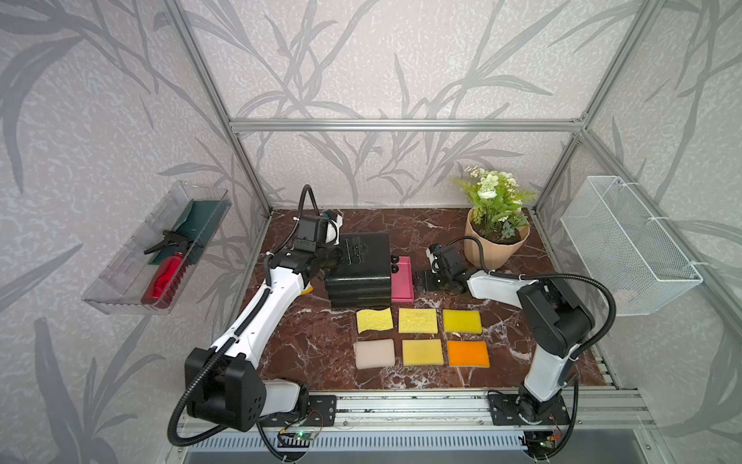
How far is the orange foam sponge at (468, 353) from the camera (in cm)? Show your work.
Edges: (448, 353), (488, 353)
True span ≈ 11.8 cm
Span in pixels = 488 − 448 = 40 px
Focal length ≈ 280 px
Depth = focal length × true span / span in pixels = 280 × 11.8 / 40 = 82.6 cm
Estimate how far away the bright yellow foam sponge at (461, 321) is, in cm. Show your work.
Edges: (442, 321), (480, 321)
True span ≈ 12.1 cm
Span in pixels = 480 − 442 = 38 px
Depth = focal length × true span / span in pixels = 280 × 12.1 / 38 = 89.2 cm
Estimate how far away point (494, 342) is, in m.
0.872
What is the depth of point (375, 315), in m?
0.902
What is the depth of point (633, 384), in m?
0.795
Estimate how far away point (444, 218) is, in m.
1.201
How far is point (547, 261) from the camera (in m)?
1.064
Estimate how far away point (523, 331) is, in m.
0.894
